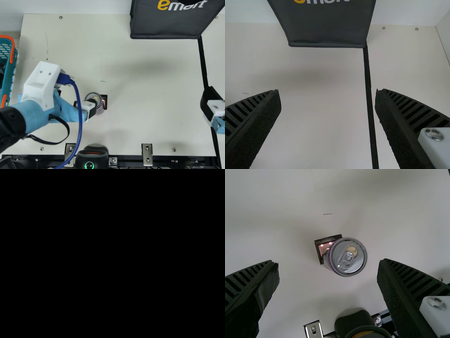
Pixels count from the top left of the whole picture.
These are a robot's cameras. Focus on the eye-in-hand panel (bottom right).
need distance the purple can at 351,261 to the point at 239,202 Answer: around 11.7 in
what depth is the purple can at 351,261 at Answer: around 7.6 in
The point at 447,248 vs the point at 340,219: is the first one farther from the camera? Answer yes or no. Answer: yes
